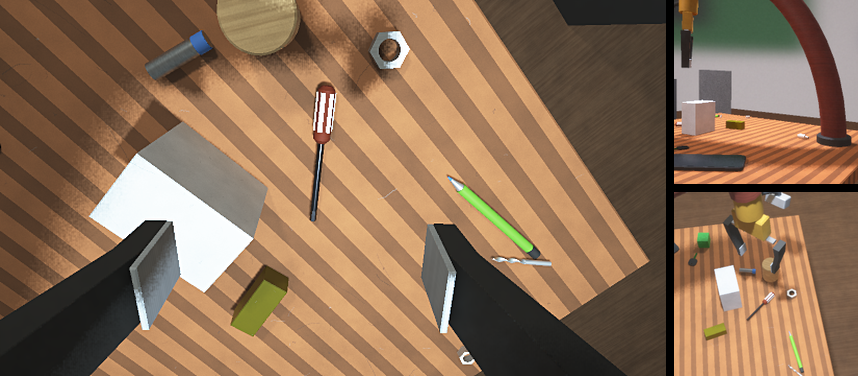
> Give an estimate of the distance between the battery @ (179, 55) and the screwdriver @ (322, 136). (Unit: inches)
approximately 4.7 inches
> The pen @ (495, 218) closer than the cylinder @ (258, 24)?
no
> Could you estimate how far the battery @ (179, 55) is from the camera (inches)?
approximately 11.7 inches
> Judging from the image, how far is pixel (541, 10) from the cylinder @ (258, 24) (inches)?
approximately 35.9 inches
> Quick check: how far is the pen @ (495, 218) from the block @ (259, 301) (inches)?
approximately 8.7 inches
